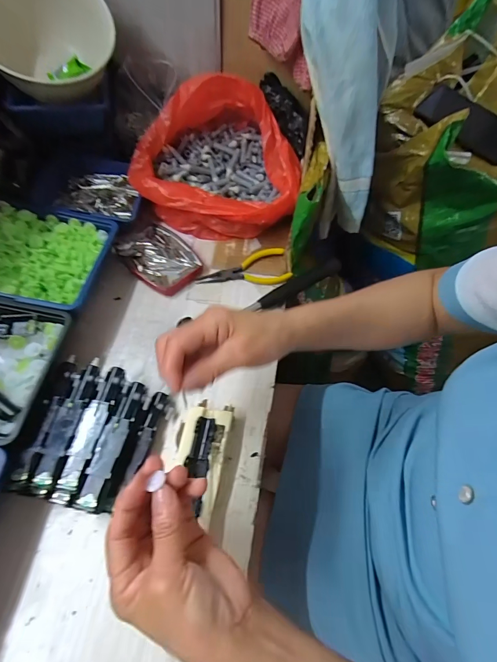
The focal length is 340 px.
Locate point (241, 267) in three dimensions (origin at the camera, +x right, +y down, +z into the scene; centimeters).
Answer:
(-1.0, -8.7, 46.9)

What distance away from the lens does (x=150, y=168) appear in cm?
50.2

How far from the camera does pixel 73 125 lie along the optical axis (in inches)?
18.30

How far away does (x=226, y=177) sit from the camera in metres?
0.534

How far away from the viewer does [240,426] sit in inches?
14.32

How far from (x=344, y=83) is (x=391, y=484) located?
1.493 feet

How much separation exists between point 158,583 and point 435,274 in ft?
1.177

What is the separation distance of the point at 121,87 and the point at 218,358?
1.601 feet

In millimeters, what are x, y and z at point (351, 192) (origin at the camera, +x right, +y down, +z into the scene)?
(142, -190, 473)

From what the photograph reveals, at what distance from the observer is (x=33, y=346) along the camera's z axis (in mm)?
359

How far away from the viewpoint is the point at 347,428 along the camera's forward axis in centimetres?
46.7

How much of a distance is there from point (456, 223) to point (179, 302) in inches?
17.28

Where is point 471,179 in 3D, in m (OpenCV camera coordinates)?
(0.309, -0.211, 0.476)

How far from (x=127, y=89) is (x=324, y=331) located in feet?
1.597

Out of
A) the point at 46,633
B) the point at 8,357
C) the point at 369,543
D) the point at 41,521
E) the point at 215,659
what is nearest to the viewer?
the point at 215,659

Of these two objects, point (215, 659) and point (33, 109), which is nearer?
point (215, 659)

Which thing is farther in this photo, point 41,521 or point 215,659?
point 41,521

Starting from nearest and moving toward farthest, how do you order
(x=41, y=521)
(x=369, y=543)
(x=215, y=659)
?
(x=215, y=659), (x=41, y=521), (x=369, y=543)

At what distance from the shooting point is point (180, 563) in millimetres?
200

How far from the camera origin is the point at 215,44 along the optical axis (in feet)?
1.773

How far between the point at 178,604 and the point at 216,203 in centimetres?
42.0

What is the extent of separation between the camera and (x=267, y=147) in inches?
19.82

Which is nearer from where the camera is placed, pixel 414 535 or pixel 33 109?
pixel 414 535
